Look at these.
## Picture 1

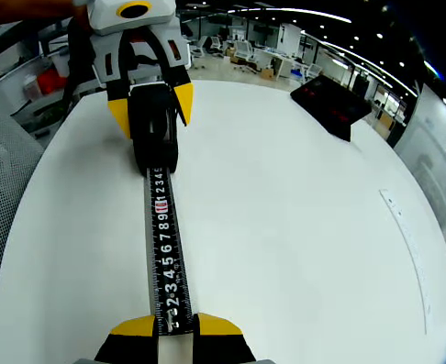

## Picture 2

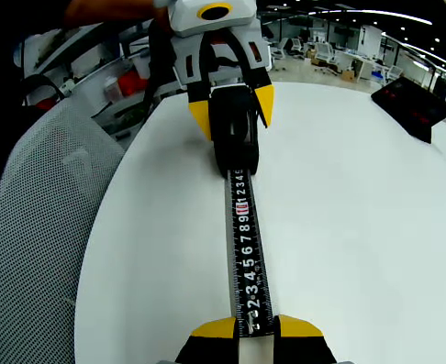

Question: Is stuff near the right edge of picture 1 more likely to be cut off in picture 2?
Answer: yes

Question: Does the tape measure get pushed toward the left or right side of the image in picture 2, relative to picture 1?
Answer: right

